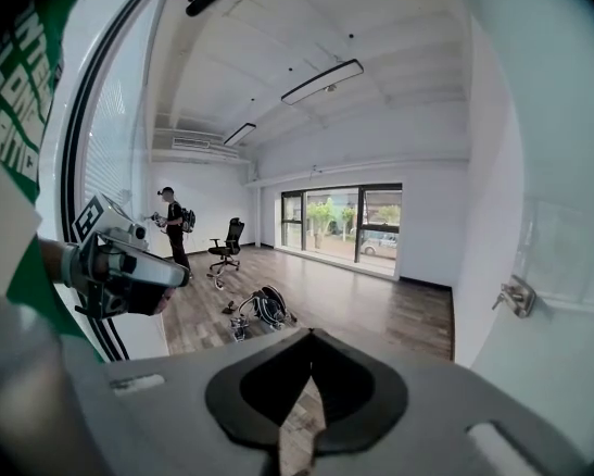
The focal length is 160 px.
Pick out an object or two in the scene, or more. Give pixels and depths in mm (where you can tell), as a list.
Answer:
- office chair [225,252]: 3303 mm
- handle [517,296]
- standing person [172,228]: 2497 mm
- glass door [571,185]

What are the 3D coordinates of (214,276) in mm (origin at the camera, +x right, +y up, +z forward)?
(-1592, -724, 2953)

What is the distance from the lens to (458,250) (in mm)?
1837

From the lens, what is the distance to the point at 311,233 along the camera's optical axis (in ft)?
14.82

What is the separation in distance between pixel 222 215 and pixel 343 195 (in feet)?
11.96

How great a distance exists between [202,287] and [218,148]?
3.66m

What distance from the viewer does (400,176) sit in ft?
8.14

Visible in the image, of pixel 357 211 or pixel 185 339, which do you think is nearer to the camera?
pixel 185 339

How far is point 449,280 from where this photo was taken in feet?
6.46

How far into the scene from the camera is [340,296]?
2.25 meters

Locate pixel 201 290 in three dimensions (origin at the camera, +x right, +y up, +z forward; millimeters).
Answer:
(-1558, -832, 2407)

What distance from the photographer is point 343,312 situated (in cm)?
184.2

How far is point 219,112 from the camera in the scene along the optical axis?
2.95 metres

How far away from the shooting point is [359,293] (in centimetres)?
228.5

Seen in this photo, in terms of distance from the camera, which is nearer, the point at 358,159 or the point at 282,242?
the point at 358,159

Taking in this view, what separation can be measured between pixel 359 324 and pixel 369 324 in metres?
0.11

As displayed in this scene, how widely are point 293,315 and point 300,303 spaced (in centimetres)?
30.1

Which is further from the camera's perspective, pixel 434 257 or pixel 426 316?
pixel 434 257
